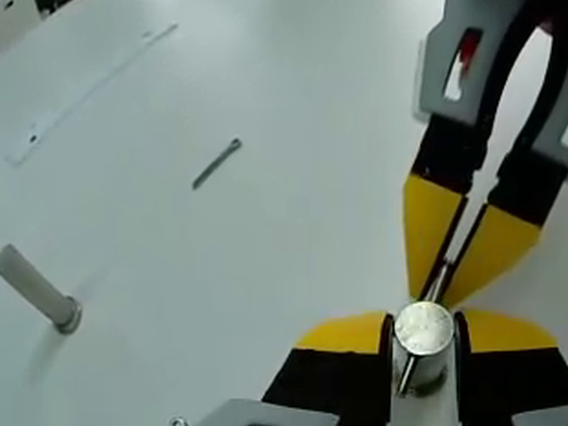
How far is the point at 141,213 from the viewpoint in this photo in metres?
0.27

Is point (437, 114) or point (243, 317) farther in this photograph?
point (243, 317)

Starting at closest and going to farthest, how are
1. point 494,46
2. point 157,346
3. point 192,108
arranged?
point 494,46, point 157,346, point 192,108

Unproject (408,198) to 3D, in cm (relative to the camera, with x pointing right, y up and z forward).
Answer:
(4.3, 0.5, 12.9)

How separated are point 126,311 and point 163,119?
18.3 centimetres

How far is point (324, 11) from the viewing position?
0.43 meters

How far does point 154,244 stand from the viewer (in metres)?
0.25

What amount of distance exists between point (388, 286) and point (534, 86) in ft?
0.75

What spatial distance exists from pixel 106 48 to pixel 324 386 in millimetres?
565

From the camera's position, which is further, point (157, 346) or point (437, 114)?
point (157, 346)

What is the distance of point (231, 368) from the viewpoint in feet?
0.62

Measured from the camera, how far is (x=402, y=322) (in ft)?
0.41

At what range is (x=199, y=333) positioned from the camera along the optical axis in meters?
0.20

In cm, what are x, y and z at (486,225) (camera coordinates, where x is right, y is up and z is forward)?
(6.6, -0.6, 11.6)

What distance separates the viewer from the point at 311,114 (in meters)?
0.30

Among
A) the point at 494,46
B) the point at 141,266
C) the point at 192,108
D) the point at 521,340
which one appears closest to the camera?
the point at 521,340

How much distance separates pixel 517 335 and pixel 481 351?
0.038ft

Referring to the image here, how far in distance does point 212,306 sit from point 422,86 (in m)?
0.16

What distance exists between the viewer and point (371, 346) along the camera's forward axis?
3.70 inches

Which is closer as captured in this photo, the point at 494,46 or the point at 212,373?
the point at 494,46

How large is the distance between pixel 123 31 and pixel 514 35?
0.58 m

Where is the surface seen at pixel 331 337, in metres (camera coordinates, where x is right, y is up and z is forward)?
(0.011, -0.033, 0.099)

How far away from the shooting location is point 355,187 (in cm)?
24.4
